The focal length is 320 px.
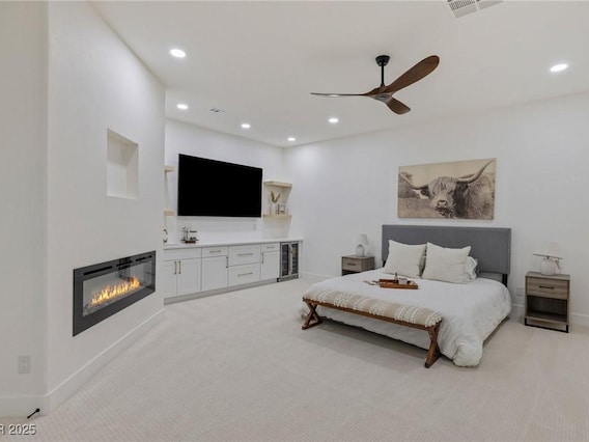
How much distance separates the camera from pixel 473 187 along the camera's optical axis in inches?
177

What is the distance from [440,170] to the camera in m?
4.83

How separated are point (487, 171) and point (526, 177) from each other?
1.51ft

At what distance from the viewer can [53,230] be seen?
2.12m

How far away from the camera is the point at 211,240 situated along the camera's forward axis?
18.8 feet

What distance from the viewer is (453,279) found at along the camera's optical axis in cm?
388

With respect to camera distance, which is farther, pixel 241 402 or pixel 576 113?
pixel 576 113

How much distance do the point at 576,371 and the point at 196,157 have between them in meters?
5.42

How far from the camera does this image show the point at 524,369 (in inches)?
103

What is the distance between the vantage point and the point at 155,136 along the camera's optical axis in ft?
12.0

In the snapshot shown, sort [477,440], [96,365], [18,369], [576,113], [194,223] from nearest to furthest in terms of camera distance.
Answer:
[477,440] → [18,369] → [96,365] → [576,113] → [194,223]

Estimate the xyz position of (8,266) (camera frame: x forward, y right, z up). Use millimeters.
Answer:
(2069, -1742, -276)

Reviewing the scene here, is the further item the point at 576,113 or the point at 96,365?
the point at 576,113

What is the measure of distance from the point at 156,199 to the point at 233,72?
1.63 meters

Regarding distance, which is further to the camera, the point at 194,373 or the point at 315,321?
the point at 315,321

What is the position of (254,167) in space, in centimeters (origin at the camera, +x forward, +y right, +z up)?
(645, -78, 105)

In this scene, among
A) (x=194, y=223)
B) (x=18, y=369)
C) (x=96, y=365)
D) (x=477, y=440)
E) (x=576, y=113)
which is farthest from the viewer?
(x=194, y=223)

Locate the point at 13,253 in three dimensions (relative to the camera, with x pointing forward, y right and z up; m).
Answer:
(2.07, -1.71, -0.20)

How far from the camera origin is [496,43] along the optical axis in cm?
271

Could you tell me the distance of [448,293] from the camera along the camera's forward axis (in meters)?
3.36

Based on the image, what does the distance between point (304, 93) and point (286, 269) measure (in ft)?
11.7

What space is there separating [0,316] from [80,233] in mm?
648

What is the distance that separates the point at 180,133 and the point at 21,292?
372 centimetres
